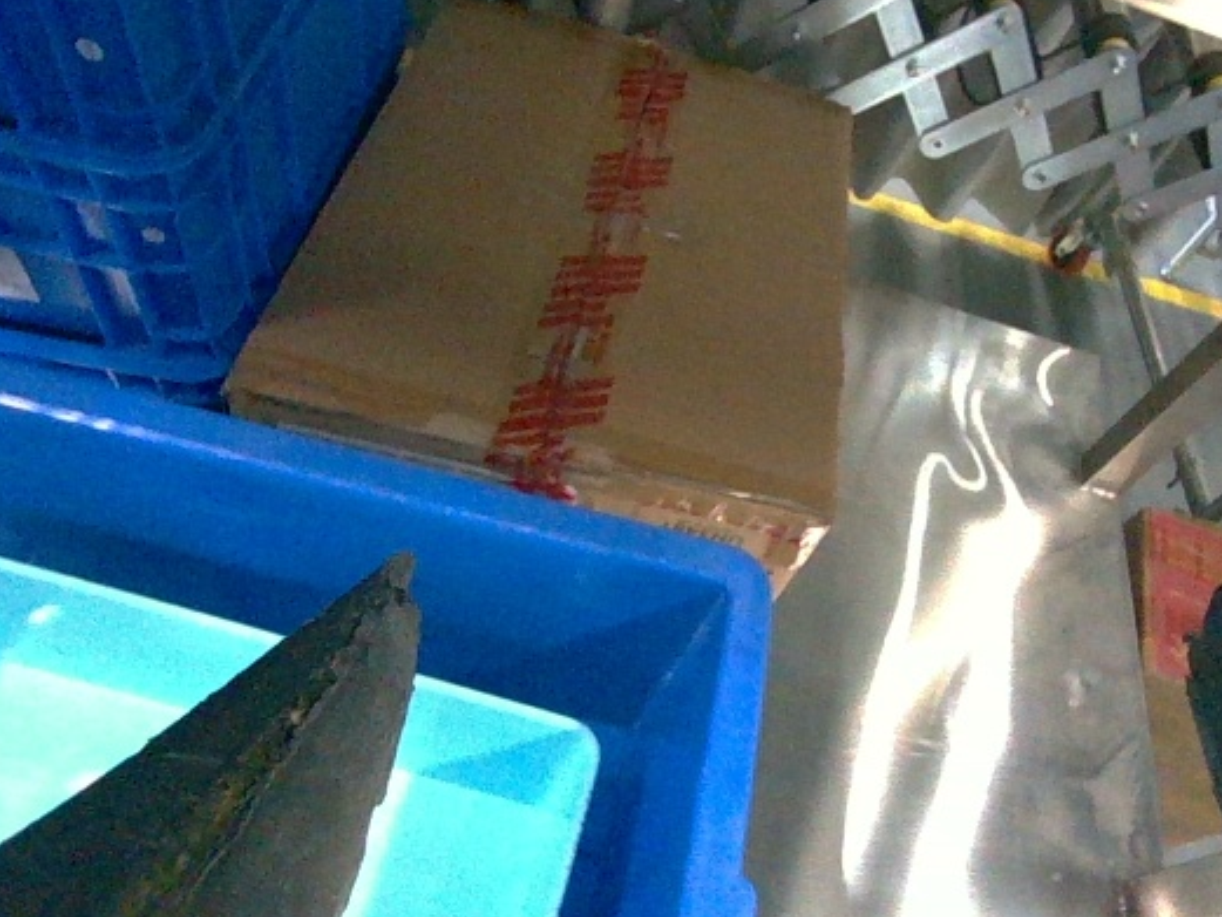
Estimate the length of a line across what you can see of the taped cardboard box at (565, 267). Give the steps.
Physical span ≈ 36.8 cm
Opposite edges: (335, 193), (840, 356)
Span in the image = √((840 − 335)² + (356 − 193)²) = 531 px
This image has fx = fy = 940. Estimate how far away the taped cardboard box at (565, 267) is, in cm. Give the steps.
Depth = focal length × physical span ÷ span in the image = 940 × 36.8 ÷ 531 = 65.1 cm
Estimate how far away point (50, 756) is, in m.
0.397
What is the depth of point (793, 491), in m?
0.597
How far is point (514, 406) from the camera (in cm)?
57.9
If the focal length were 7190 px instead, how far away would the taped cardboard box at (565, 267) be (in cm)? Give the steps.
Depth = focal length × physical span ÷ span in the image = 7190 × 36.8 ÷ 531 = 498.3 cm
